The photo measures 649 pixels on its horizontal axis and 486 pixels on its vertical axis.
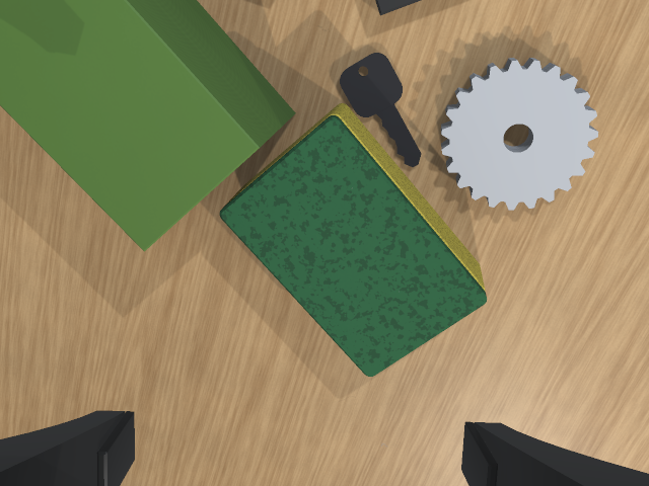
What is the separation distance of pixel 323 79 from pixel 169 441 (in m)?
0.198

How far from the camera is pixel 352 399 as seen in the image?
0.979ft

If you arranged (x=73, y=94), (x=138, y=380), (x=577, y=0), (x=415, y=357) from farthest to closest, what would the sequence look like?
(x=138, y=380) > (x=415, y=357) > (x=577, y=0) > (x=73, y=94)

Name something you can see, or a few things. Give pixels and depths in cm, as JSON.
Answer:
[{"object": "key", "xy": [380, 100], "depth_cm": 24.3}, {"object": "block", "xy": [135, 101], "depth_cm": 19.6}, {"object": "sponge", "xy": [356, 243], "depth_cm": 23.4}, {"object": "gear", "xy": [545, 143], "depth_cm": 23.3}]

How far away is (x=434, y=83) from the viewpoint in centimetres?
24.1

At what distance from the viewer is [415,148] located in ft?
0.814

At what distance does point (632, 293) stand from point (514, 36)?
0.377ft

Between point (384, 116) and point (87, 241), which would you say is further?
point (87, 241)

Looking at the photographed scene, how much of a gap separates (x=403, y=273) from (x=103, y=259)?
0.141 metres

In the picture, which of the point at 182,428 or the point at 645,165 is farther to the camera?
the point at 182,428

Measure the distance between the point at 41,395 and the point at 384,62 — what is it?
23.8 cm

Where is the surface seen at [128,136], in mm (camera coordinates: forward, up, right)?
(201, 34, -62)

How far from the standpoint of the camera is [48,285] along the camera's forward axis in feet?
0.982

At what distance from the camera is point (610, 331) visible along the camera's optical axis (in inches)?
10.53

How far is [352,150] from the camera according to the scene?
221 mm

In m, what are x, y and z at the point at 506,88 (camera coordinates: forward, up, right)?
(0.228, 0.055, 0.065)

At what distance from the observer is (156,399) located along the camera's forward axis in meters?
0.315

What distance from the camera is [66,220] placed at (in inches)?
11.23
